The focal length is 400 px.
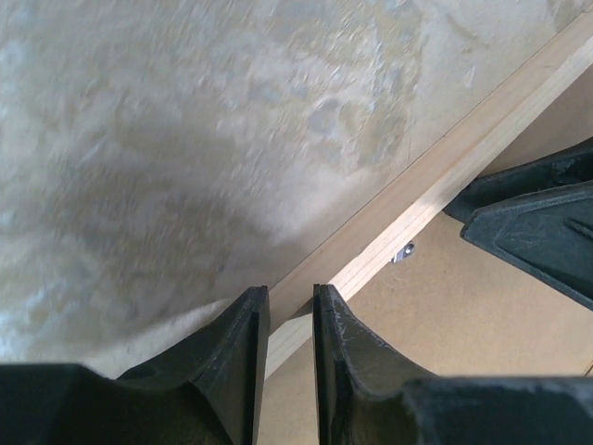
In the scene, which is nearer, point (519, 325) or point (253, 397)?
point (253, 397)

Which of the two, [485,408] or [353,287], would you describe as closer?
[485,408]

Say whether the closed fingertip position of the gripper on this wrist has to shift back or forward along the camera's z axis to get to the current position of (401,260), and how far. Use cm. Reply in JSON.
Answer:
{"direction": "forward", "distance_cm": 3.6}

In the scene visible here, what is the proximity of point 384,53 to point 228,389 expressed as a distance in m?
0.137

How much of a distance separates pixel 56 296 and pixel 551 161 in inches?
7.86

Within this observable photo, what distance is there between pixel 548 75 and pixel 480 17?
4.9 cm

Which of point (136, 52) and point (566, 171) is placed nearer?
point (136, 52)

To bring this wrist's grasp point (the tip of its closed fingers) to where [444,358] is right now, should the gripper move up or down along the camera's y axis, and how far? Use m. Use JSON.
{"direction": "down", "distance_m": 0.053}

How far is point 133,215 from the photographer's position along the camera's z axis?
128mm

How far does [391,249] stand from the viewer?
172 millimetres

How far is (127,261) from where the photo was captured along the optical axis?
0.430 feet

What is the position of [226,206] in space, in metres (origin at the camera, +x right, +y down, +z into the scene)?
(-0.025, -0.006, 0.143)

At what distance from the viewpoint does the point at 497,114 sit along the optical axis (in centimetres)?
18.7

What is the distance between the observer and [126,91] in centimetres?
11.7

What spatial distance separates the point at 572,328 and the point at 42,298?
366mm

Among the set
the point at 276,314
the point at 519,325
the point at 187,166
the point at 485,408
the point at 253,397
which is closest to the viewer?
the point at 485,408

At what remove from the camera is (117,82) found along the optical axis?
115 mm

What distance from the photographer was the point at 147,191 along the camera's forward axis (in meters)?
0.128

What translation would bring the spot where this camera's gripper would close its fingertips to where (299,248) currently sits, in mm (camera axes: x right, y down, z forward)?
(3, -16, 16)

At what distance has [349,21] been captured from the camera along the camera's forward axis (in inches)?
5.74

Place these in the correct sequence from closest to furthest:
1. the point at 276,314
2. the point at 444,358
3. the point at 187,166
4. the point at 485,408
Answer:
the point at 485,408 → the point at 187,166 → the point at 276,314 → the point at 444,358

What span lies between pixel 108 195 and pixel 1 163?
0.027m

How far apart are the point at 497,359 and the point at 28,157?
0.283m

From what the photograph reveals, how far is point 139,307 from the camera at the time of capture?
0.137 metres

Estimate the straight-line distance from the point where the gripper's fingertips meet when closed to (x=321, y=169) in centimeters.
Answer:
5.0

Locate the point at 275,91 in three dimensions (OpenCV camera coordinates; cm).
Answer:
(-0.7, -4.6, 14.0)

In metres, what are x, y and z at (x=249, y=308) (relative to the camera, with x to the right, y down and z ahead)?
(-0.013, 0.025, 0.116)
